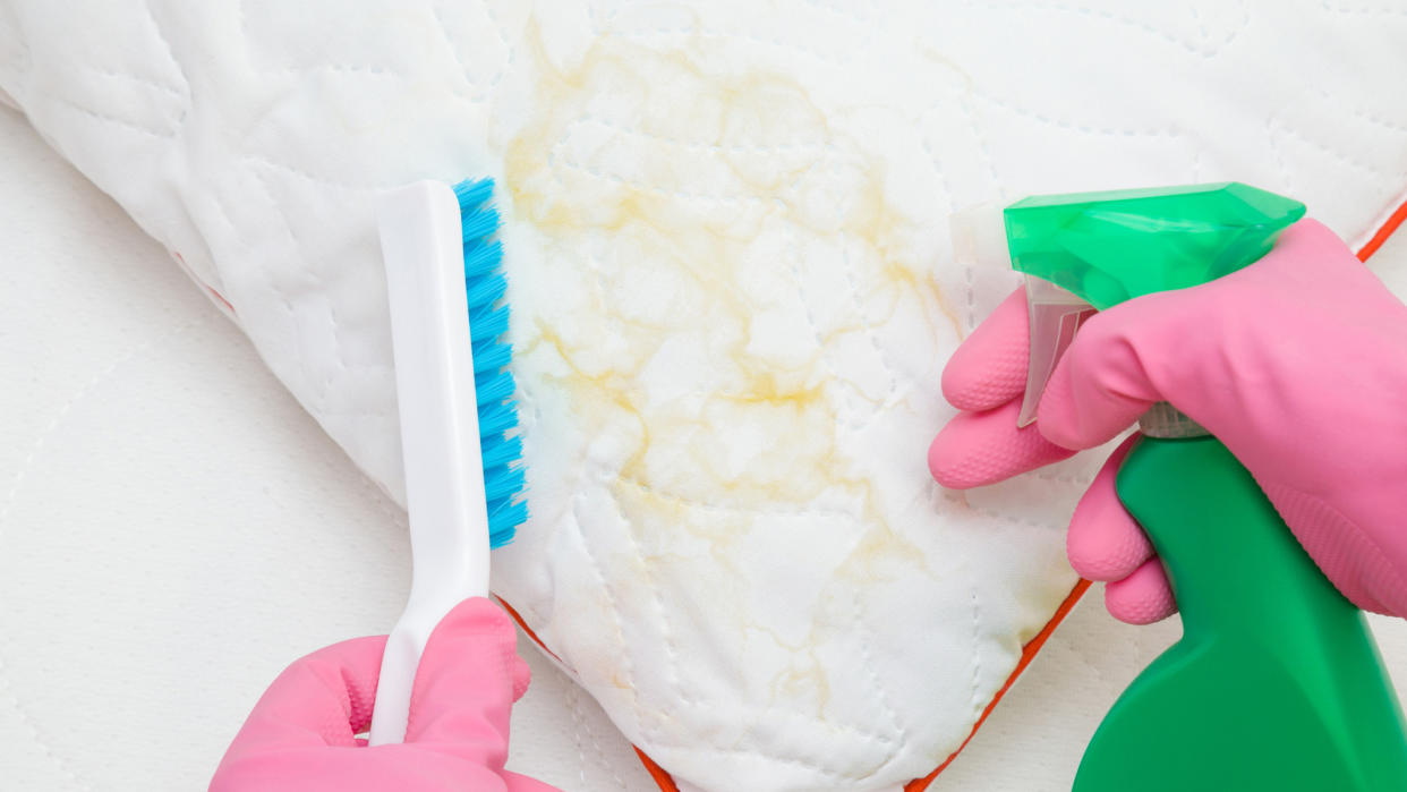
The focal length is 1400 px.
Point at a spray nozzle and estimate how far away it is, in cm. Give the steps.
Position in the image: (1119, 252)
Edges: (961, 257), (1302, 207)
Size in pixels = sqrt((1302 - 961)^2 + (257 - 207)^2) = 345 px
Actual size: about 9.2 cm
Distance from the camera = focal length * actual size / size in pixels = 1400 * 9.2 / 345 = 37.3 cm
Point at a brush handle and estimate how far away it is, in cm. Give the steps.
Position in the image: (429, 431)
Edges: (400, 739), (434, 181)
Size in pixels = sqrt((434 - 400)^2 + (739 - 181)^2) = 559 px
Actual size: about 16.6 cm
Distance from the camera = focal length * actual size / size in pixels = 1400 * 16.6 / 559 = 41.6 cm
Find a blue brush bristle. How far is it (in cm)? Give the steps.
Position in the image: (492, 362)
Edges: (475, 181), (508, 542)
Size in pixels = sqrt((508 - 475)^2 + (542 - 181)^2) = 363 px
Actual size: about 11.0 cm
Distance from the camera = focal length * actual size / size in pixels = 1400 * 11.0 / 363 = 42.4 cm
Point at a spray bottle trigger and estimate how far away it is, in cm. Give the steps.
Position in the image: (1048, 337)
Edges: (1024, 426), (1059, 287)
Size in pixels = sqrt((1059 - 1024)^2 + (426 - 287)^2) = 143 px
Actual size: about 4.0 cm
Distance from the camera = focal length * actual size / size in pixels = 1400 * 4.0 / 143 = 39.2 cm
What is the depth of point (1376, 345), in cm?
33.3
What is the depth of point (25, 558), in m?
0.49
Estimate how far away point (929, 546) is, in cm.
41.4
